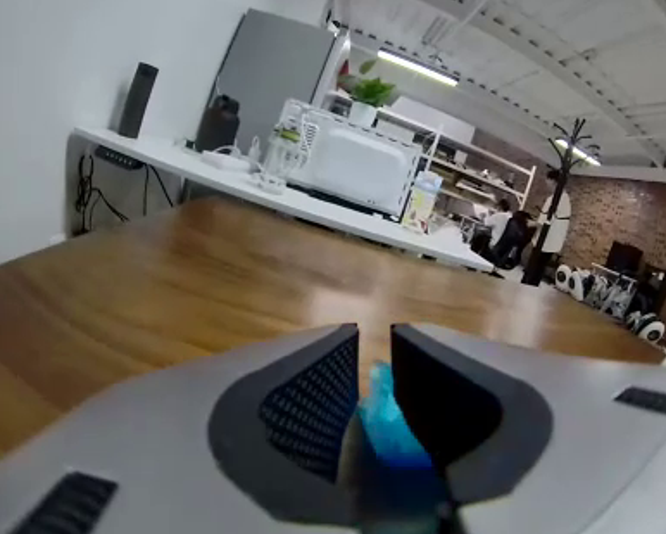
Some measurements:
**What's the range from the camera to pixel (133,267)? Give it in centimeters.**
about 23.0 cm

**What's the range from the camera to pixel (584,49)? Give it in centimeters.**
about 122.2 cm

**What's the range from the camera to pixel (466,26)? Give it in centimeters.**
about 177.0 cm

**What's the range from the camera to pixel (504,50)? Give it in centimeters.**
about 188.1 cm

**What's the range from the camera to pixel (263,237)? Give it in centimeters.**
about 41.1 cm

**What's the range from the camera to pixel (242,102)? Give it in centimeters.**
about 104.3 cm

